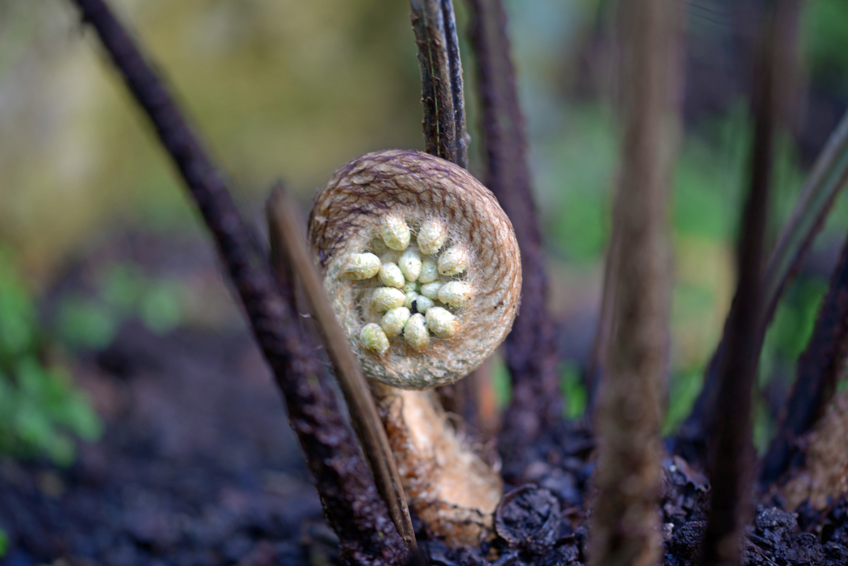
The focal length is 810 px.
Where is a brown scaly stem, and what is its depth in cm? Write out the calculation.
Position in the image: (339, 353)
Opposite edges: (273, 190), (415, 546)
Span in pixels = sqrt((415 - 273)^2 + (546 - 190)^2) = 383 px
Actual span ≈ 7.6 cm
Depth = focal length * actual span / span in pixels = 810 * 7.6 / 383 = 16.1 cm
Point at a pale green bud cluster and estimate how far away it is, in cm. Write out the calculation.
Position in the image: (410, 284)
Opposite edges: (409, 347), (424, 221)
Span in pixels = sqrt((424 - 409)^2 + (347 - 221)^2) = 127 px
Actual span ≈ 2.7 cm
Depth = focal length * actual span / span in pixels = 810 * 2.7 / 127 = 17.2 cm
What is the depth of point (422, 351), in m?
0.172
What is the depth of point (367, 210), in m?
0.175
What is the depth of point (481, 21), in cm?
22.0
